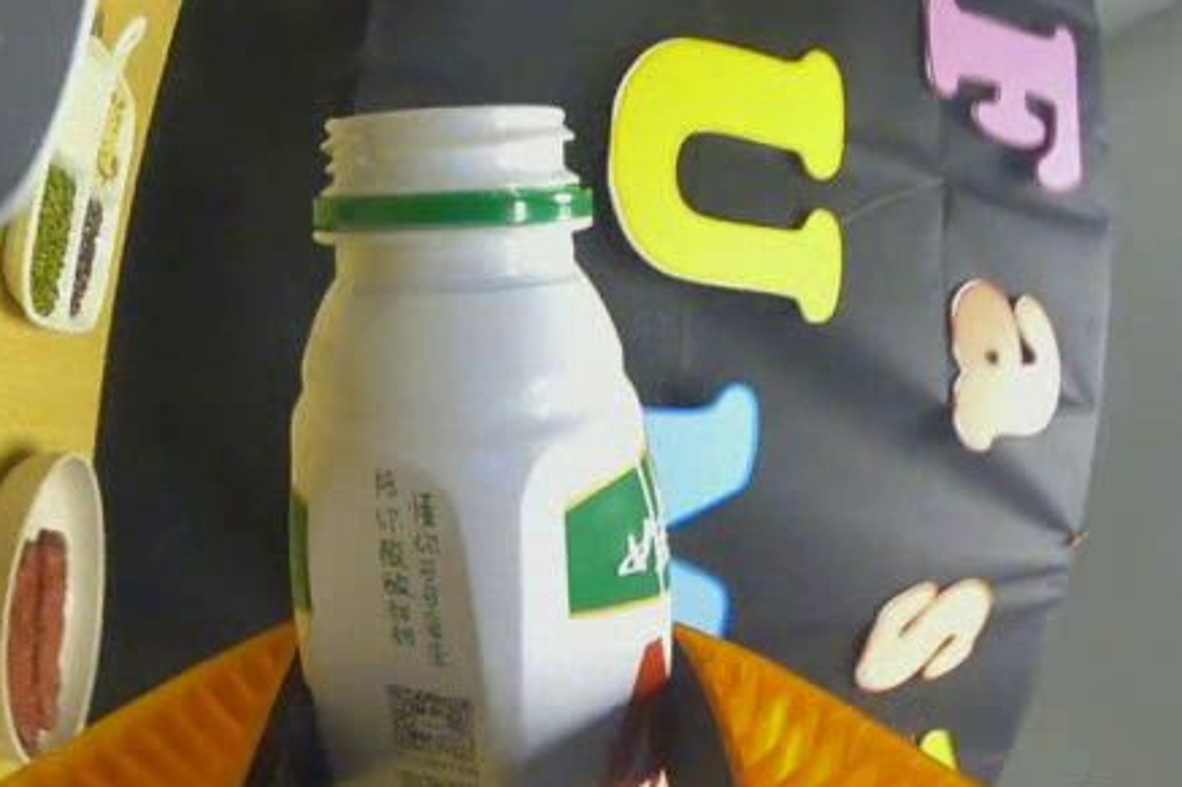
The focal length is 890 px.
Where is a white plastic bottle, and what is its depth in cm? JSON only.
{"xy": [477, 512], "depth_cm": 9.8}
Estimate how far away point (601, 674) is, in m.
0.10
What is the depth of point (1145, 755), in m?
0.99
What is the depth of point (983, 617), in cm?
89.7
